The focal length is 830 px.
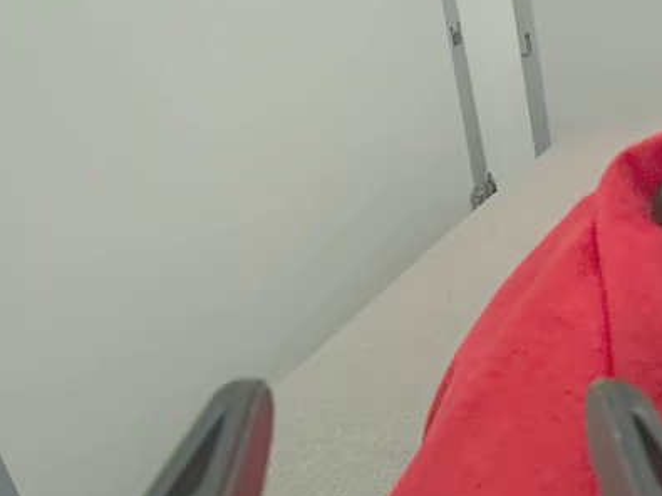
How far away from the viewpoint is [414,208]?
4.384 ft

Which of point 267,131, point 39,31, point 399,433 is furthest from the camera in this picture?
point 267,131

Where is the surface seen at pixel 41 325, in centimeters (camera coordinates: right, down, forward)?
(-24.9, 7.0, 75.5)

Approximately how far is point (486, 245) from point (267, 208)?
0.389 meters

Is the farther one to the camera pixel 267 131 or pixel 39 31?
pixel 267 131

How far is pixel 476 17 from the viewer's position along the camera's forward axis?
1.331 m

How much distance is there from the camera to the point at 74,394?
0.781 metres

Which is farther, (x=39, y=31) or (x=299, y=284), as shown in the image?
(x=299, y=284)

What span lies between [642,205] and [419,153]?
3.899ft

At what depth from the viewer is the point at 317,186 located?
3.669 feet

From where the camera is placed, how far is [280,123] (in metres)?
1.052

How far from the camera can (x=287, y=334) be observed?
105.1 cm

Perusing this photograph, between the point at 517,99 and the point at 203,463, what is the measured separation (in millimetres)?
1317

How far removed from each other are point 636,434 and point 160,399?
816 millimetres

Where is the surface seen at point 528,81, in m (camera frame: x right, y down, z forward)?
(0.317, -0.266, 1.316)

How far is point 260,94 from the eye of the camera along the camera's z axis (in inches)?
40.13

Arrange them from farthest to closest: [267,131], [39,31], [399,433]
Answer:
[267,131] > [39,31] > [399,433]

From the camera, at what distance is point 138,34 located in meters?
0.864

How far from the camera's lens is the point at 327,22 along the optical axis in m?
1.140

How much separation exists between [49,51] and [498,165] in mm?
808

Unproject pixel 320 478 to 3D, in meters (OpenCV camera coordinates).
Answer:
(-0.005, 0.123, 0.434)

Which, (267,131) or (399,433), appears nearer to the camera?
(399,433)

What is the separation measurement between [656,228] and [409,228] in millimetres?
1157
